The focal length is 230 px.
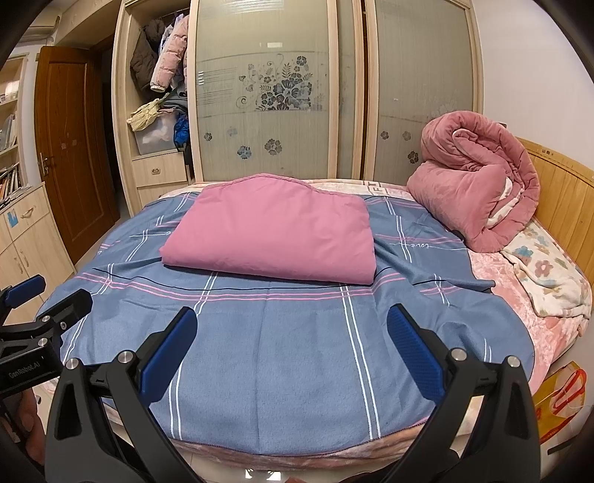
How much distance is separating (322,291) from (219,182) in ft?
3.30

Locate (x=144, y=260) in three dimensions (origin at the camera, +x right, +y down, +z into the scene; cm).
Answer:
(-40.5, 5.0, 52.5)

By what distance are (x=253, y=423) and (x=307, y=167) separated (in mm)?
1219

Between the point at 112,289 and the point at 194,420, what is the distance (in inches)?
16.07

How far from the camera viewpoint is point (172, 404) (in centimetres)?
26.0

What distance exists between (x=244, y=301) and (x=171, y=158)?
1.22 m

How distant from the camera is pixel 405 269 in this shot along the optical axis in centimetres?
51.6

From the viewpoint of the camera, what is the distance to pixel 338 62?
92.6cm

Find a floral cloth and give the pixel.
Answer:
(546, 275)

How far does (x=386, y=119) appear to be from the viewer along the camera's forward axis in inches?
42.85

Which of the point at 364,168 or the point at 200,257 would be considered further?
the point at 364,168

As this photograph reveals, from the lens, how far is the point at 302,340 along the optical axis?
38.6 centimetres

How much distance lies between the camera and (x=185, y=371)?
0.31 m

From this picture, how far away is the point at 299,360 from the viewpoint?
35.0 cm

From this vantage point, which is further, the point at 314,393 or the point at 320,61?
the point at 320,61

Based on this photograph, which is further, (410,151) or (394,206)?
(410,151)

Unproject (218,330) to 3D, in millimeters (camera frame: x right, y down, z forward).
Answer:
(-143, 168, 393)

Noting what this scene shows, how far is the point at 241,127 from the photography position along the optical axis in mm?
1123

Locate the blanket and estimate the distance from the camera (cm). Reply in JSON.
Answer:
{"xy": [297, 345], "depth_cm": 37.6}
